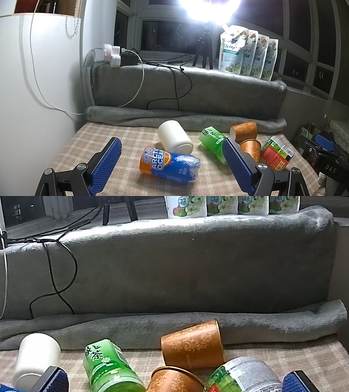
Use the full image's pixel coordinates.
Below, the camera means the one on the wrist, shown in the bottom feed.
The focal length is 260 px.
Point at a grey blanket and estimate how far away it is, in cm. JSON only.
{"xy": [151, 326], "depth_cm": 43.0}
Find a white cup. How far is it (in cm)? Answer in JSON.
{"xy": [36, 359], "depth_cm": 32.4}
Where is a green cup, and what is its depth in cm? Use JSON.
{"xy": [115, 379], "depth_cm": 28.2}
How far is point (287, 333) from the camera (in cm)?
38.6
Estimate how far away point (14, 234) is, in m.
0.799
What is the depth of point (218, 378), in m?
0.252
